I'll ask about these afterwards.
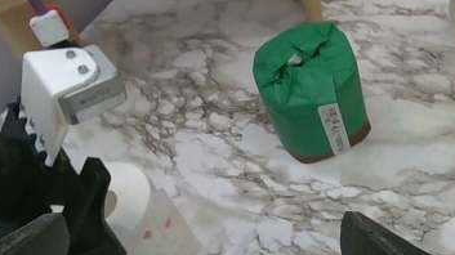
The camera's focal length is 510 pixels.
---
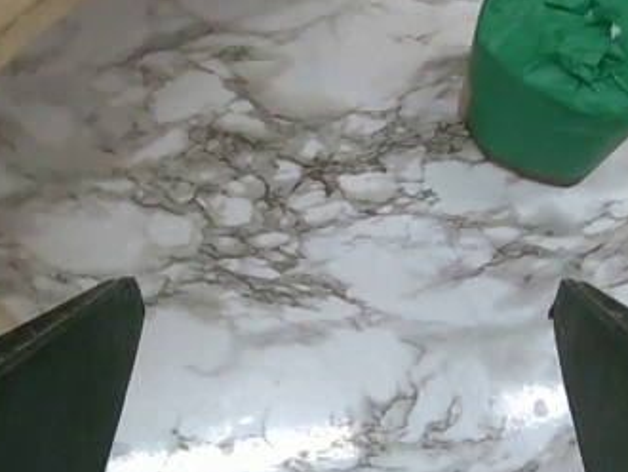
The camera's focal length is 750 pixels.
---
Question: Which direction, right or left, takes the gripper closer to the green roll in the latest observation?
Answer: right

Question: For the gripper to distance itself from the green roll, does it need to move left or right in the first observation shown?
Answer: left

